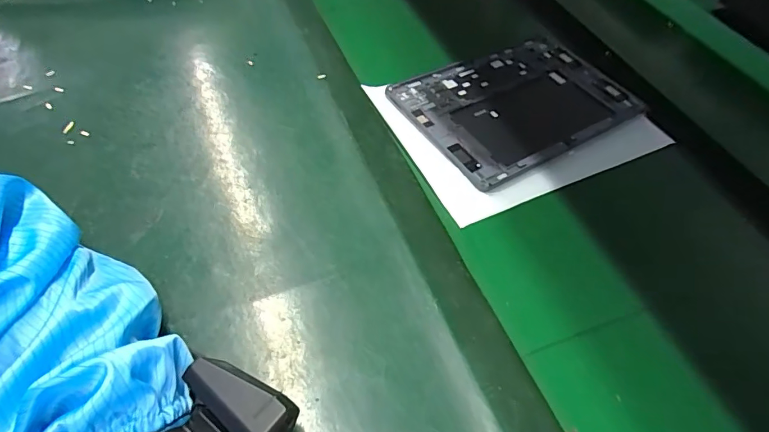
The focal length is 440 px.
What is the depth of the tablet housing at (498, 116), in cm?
48.8
